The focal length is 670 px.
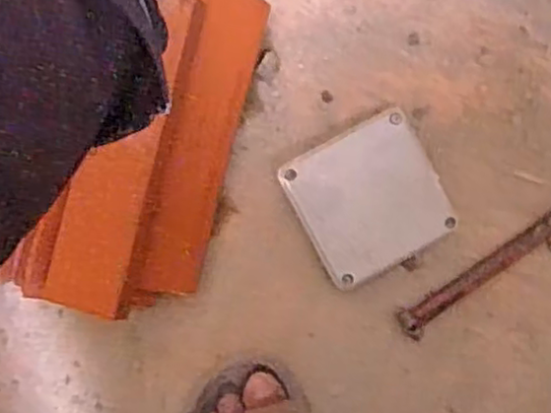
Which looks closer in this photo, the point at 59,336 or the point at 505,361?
the point at 505,361

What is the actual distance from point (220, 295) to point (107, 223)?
0.338ft

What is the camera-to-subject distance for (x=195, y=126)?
1.618 feet

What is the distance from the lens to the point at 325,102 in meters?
0.522

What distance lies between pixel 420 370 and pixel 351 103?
213 mm

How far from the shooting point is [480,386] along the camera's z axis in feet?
1.653

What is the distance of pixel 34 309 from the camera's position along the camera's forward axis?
21.88 inches

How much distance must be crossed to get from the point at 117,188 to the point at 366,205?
0.176m

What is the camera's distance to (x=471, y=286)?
501mm

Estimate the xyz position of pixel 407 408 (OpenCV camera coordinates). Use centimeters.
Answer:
(10.2, 15.6, 51.1)

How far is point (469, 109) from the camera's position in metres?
0.498

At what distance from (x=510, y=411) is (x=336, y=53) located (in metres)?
0.306

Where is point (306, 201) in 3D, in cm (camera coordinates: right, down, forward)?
(2.3, -0.4, 49.4)

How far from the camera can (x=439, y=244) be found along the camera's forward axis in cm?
50.1

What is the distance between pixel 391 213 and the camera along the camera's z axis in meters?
0.497

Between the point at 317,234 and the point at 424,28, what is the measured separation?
6.96 inches

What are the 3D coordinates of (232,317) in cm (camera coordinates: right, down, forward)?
(-3.3, 8.6, 52.8)

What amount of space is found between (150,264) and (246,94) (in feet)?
0.479

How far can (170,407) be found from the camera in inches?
21.33

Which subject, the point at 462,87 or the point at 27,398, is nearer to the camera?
the point at 462,87

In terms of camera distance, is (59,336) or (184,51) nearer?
(184,51)
